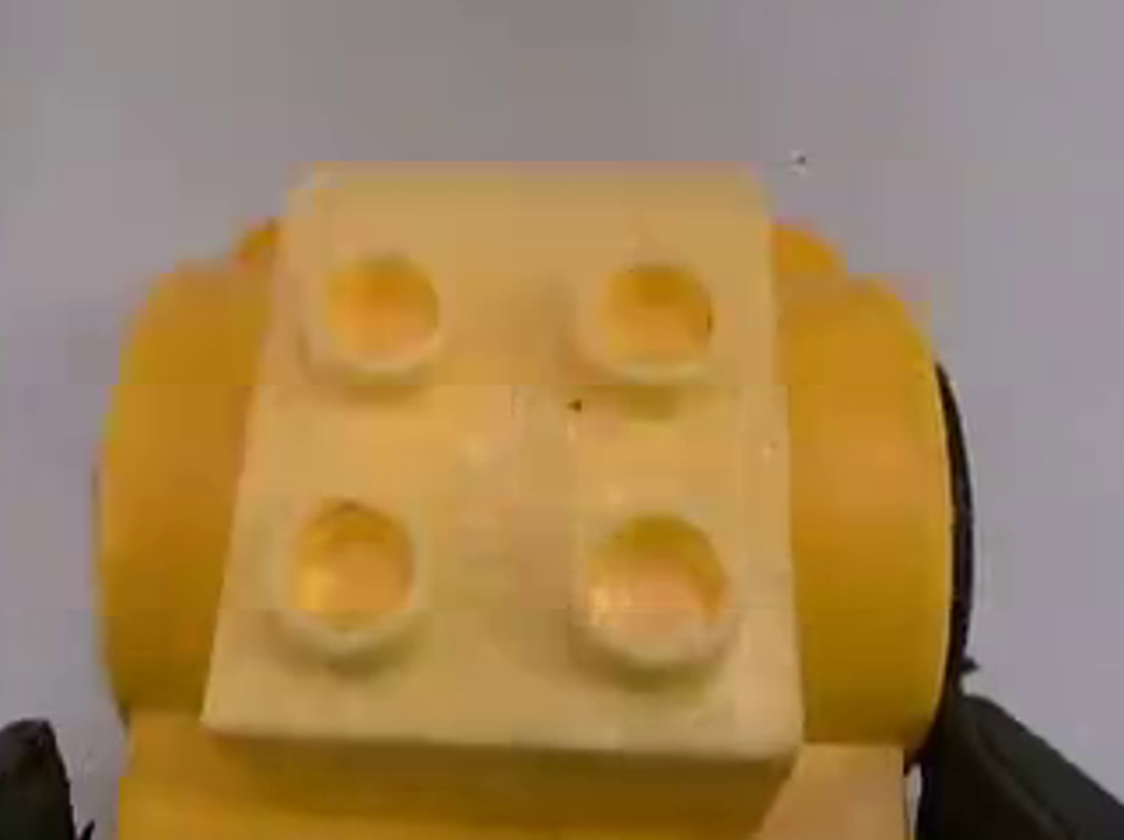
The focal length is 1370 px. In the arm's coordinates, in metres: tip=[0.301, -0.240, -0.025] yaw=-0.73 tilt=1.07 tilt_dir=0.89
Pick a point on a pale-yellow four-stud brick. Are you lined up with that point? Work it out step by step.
Pale-yellow four-stud brick: at (516, 351)
Where the gripper would land if lowered straight down: (492, 782)
Gap right in the image ≈ 0.005 m
Gap up in the image ≈ 0.017 m
Image right, in the arm's axes = (cos(yaw), sin(yaw)) = (cos(-0.73), sin(-0.73)) = (0.745, -0.667)
Image up, in the arm's axes = (-sin(yaw), cos(yaw)) = (0.667, 0.745)
Move = gap right × image right + gap up × image up = 0.005 × (0.745, -0.667) + 0.017 × (0.667, 0.745) = (0.015, 0.009) m
Goal = tip + move = (0.301, -0.240) + (0.015, 0.009) = (0.316, -0.231) m
Distance to move = √(0.015² + 0.009²) = 0.017 m
Lined up (within 0.02 m)? 0.017 < 0.02, so yes
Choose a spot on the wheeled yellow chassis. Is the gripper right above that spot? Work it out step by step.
Wheeled yellow chassis: at (873, 523)
Where the gripper would land if lowered straight down: (492, 782)
Gap right in the image ≈ 0.025 m
Gap up in the image ≈ 0.011 m
Image right, in the arm's axes = (cos(yaw), sin(yaw)) = (cos(-0.73), sin(-0.73)) = (0.745, -0.667)
Image up, in the arm's axes = (-sin(yaw), cos(yaw)) = (0.667, 0.745)
Move = gap right × image right + gap up × image up = 0.025 × (0.745, -0.667) + 0.011 × (0.667, 0.745) = (0.026, -0.008) m
Goal = tip + move = (0.301, -0.240) + (0.026, -0.008) = (0.327, -0.248) m
Distance to move = √(0.026² + (-0.008)²) = 0.027 m
Lined up (within 0.02 m)? 0.027 ≥ 0.02, so no
